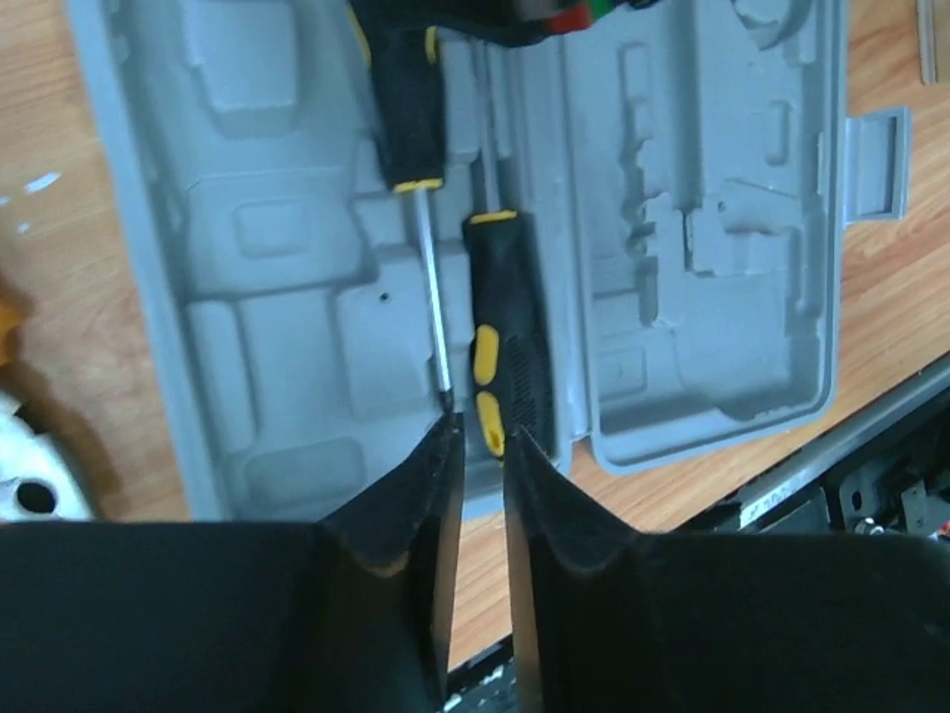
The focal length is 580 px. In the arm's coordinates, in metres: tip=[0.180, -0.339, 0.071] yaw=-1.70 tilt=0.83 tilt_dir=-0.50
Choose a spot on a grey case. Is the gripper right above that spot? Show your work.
Grey case: at (688, 162)
Spot straight below the gripper: (434, 403)
Gap right in the picture ≈ 0.096 m
Gap up in the picture ≈ 0.086 m
Picture right, in the arm's axes = (cos(yaw), sin(yaw)) = (cos(-1.70), sin(-1.70)) = (-0.129, -0.992)
Picture up, in the arm's axes = (-sin(yaw), cos(yaw)) = (0.992, -0.129)
Move = gap right * picture right + gap up * picture up = 0.096 * (-0.129, -0.992) + 0.086 * (0.992, -0.129) = (0.073, -0.106) m
Target = tip + move = (0.180, -0.339) + (0.073, -0.106) = (0.253, -0.445) m
Length of the move = sqrt(0.073^2 + (-0.106)^2) = 0.129 m
Lined up (within 0.02 m)? 0.129 >= 0.02, so no
